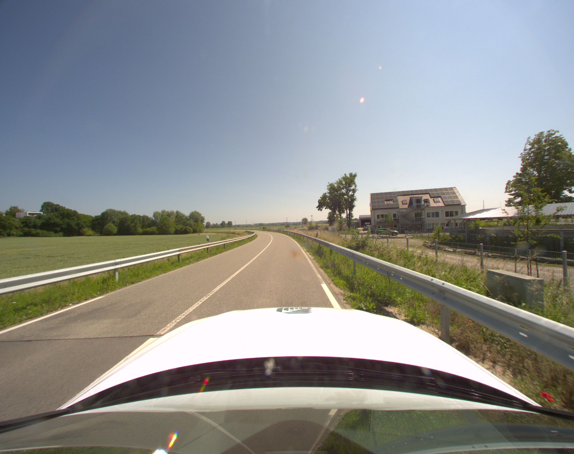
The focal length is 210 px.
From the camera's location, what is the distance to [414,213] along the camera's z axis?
50.3 meters

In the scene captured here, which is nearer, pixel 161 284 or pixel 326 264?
pixel 161 284

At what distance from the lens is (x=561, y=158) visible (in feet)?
94.7

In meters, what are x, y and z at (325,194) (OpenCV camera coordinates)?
(11.94, -10.64, 74.06)

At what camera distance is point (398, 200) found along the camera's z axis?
53.5m

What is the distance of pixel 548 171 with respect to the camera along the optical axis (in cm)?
2901

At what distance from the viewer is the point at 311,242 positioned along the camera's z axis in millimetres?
19508

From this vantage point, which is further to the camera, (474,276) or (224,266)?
(224,266)

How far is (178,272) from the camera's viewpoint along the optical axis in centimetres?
859

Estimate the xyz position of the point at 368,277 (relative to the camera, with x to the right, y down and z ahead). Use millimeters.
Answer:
(2085, 1383, 5777)

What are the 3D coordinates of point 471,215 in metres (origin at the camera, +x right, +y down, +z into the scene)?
(17.04, -0.95, 20.30)

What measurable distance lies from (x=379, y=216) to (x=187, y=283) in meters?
50.3

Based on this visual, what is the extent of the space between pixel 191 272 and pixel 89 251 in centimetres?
3406

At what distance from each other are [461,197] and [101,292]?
61.8 m

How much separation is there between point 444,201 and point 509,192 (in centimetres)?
1593

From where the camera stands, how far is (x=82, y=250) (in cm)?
3253

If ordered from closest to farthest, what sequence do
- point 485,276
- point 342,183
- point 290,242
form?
point 485,276 → point 290,242 → point 342,183

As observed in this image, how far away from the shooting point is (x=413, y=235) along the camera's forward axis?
37.7 m

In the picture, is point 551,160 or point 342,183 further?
point 342,183

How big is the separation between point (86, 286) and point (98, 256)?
2416 centimetres

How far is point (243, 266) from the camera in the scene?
9.36 m

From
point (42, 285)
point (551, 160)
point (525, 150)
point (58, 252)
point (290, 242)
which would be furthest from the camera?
point (58, 252)

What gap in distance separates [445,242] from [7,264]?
42916 millimetres
